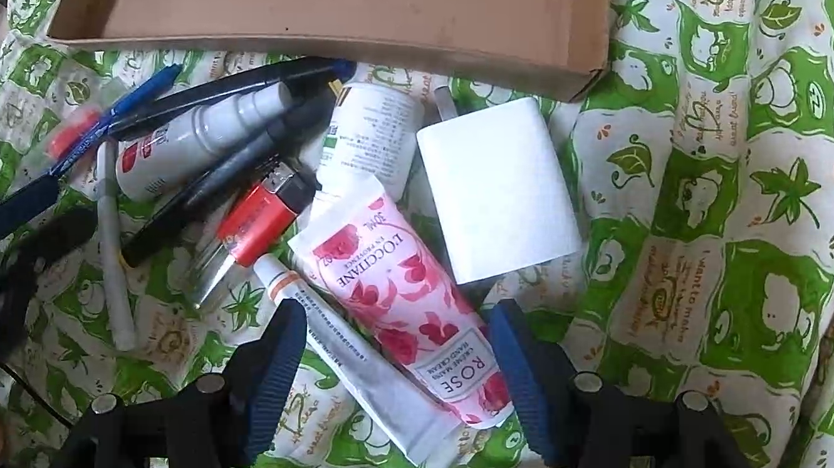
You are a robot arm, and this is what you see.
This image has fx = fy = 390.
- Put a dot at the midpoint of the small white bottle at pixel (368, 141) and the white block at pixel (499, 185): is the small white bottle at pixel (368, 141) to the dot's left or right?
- Left.
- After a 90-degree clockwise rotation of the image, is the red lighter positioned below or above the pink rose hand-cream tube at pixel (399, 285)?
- Above.
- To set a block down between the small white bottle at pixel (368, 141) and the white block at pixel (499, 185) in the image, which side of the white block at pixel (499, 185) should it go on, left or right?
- Left.
